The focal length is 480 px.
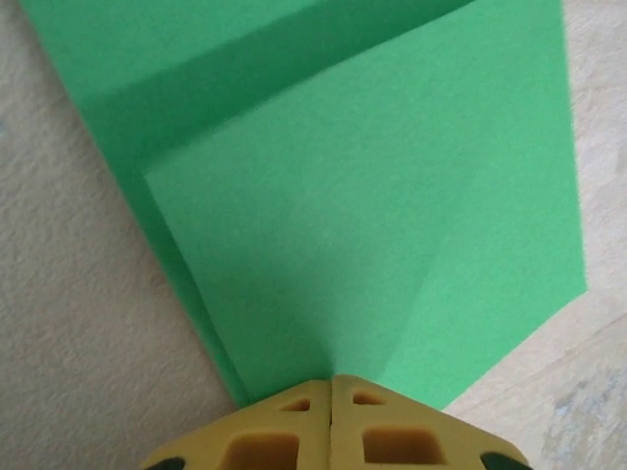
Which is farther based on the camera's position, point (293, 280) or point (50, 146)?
point (293, 280)

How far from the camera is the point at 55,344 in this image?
0.228 feet

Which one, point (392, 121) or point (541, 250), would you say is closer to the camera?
point (392, 121)

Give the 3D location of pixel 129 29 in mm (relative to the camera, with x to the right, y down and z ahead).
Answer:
(-24, -26, 61)

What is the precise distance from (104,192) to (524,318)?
0.106 meters

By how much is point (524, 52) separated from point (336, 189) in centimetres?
5.1

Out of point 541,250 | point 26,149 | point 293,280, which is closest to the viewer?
point 26,149

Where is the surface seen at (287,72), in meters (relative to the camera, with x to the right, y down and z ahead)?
(-0.004, -0.025, 0.073)

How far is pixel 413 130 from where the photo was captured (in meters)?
0.087

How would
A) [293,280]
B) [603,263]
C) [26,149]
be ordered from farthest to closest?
[603,263] > [293,280] > [26,149]

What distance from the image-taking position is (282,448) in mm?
73

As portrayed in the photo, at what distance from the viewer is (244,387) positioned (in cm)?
8.7

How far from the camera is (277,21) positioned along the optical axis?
2.78 inches

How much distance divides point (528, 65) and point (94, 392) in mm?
101

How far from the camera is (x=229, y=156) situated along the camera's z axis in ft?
0.233

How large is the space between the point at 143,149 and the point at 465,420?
108 mm

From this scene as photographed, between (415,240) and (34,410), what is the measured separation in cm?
7.0

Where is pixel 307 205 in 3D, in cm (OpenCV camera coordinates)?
(-0.1, -0.5, 8.0)

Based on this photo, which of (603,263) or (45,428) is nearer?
(45,428)

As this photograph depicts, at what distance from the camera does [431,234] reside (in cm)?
9.6

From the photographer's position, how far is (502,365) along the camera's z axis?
12.9cm

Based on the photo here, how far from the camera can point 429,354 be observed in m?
0.108

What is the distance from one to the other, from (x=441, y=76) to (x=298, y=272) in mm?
45
